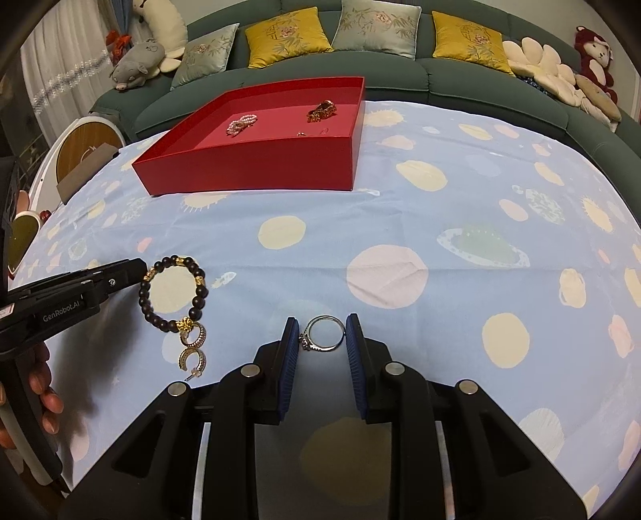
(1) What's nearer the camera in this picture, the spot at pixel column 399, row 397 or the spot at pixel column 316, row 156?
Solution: spot at pixel column 399, row 397
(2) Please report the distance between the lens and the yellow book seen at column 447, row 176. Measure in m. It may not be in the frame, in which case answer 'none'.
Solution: none
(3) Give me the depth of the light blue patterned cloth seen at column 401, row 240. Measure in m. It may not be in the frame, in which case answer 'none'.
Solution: 0.156
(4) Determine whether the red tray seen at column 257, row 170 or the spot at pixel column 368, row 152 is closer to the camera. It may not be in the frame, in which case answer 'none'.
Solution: red tray seen at column 257, row 170
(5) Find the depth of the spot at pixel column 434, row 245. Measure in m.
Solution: 0.151
